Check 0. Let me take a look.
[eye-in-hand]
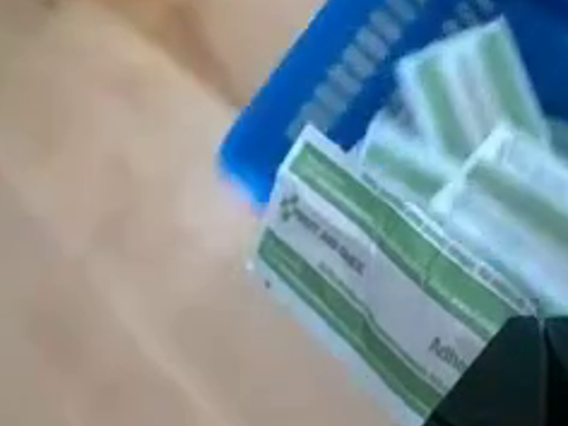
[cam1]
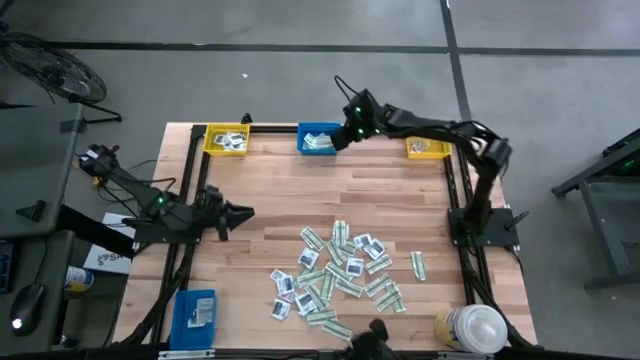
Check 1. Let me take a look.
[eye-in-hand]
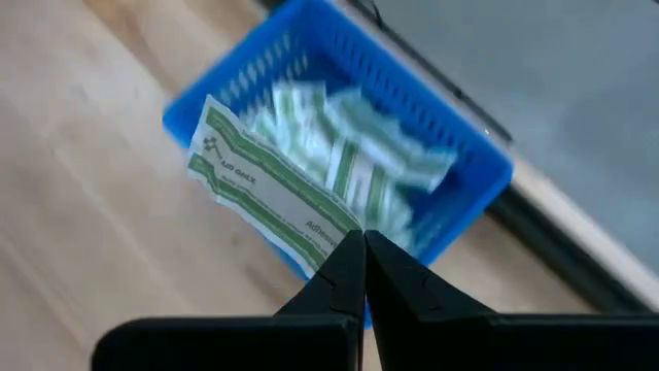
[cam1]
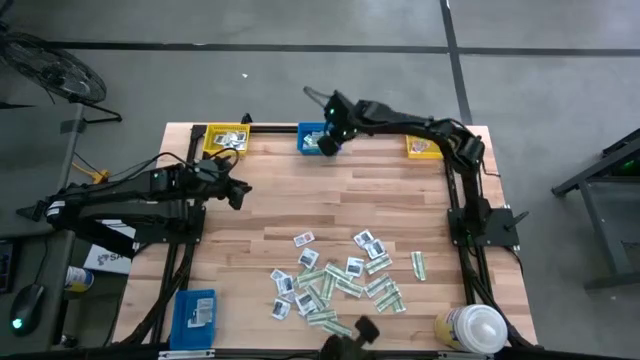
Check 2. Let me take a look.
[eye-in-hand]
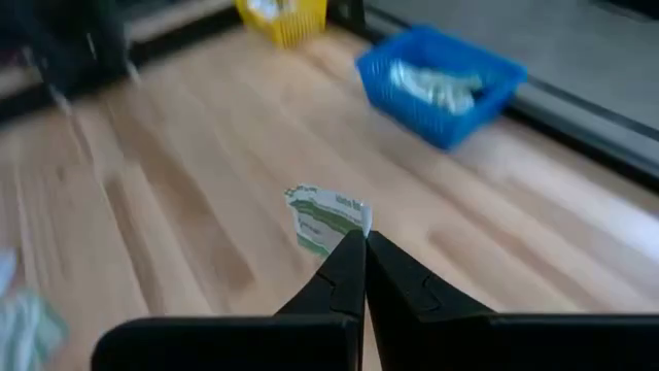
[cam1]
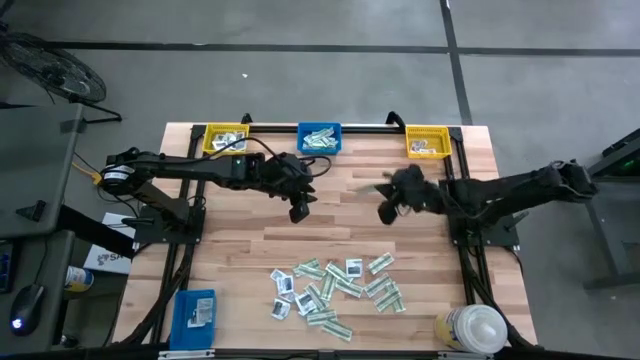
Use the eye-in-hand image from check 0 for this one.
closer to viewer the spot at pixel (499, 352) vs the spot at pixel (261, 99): The spot at pixel (499, 352).
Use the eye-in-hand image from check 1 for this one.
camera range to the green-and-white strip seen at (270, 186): 14.8 cm.
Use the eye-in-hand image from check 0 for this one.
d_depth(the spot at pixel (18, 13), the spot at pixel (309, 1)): 10.7 cm.
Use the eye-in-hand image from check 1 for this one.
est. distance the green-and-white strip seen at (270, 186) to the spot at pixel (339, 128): 6.8 cm.
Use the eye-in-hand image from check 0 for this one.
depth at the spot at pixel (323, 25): 22.9 cm.
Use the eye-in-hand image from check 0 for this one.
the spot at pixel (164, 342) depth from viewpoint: 30.6 cm.
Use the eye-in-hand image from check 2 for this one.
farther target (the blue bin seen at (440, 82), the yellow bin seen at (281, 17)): The yellow bin.
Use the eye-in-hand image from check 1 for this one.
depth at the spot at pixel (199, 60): 24.4 cm.
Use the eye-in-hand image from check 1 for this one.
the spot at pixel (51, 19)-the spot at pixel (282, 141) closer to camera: The spot at pixel (282, 141).
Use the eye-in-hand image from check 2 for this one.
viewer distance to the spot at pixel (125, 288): 29.4 cm.
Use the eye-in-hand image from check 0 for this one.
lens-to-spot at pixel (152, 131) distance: 34.3 cm.
